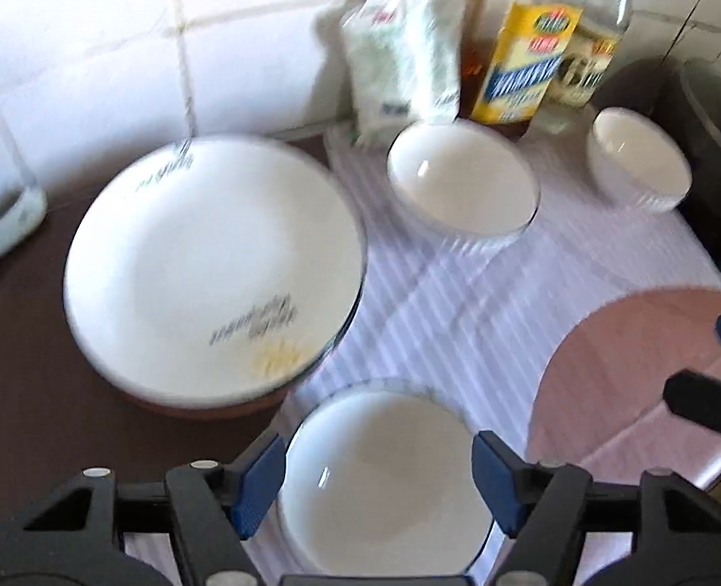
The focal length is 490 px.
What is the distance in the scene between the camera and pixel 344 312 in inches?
11.88

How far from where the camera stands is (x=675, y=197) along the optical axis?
0.39 m

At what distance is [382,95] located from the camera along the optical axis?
1.277ft

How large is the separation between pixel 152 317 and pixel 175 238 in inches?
2.57

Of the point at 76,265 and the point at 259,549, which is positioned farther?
the point at 76,265

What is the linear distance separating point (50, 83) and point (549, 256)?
0.42 meters

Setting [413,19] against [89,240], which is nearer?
[89,240]

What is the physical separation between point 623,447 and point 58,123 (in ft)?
1.65

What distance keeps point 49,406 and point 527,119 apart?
1.583 feet

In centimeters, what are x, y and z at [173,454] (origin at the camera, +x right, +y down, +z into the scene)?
(-12.1, 10.1, 29.0)

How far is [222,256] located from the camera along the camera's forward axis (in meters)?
0.34

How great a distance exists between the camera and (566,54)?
0.41m

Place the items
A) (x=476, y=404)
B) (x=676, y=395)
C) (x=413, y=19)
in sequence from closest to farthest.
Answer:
(x=676, y=395)
(x=476, y=404)
(x=413, y=19)

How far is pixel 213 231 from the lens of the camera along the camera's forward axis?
35.4cm

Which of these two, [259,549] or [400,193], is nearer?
[259,549]

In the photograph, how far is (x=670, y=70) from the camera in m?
0.56

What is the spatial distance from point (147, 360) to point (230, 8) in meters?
0.25

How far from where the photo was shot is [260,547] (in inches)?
10.67

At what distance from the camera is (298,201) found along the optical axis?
1.154 feet

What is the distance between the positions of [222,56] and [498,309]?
0.952 ft

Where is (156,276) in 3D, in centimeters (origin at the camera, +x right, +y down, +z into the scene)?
(-14.5, -1.3, 33.1)

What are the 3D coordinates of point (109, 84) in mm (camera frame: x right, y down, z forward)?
(-187, -159, 315)

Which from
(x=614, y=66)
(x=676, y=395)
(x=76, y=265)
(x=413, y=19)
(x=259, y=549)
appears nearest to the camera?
(x=676, y=395)
